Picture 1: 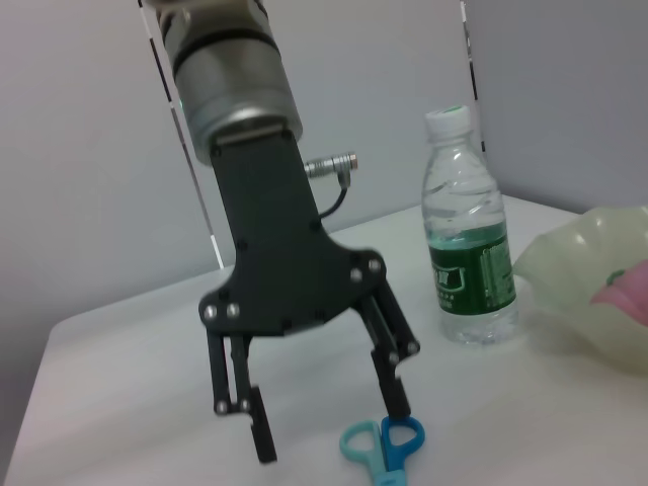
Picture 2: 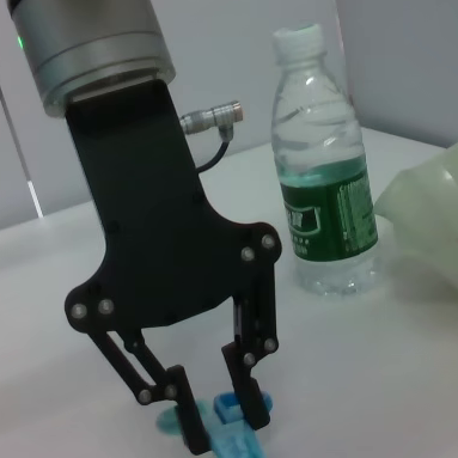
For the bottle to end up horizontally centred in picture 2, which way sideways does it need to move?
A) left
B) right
A)

